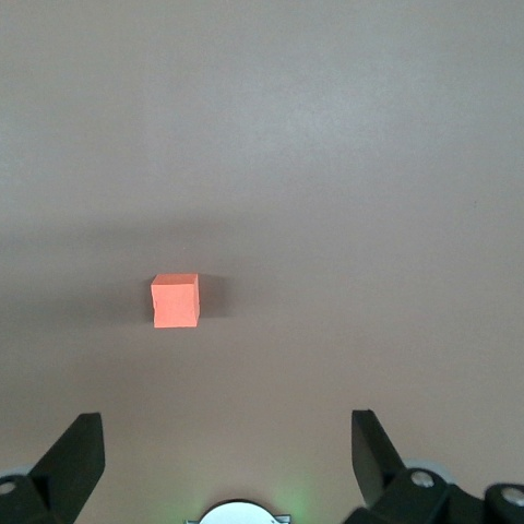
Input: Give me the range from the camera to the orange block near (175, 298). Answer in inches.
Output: Its depth is about 22.7 in.
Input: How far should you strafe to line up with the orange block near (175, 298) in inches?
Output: Approximately 3.8 in to the left.
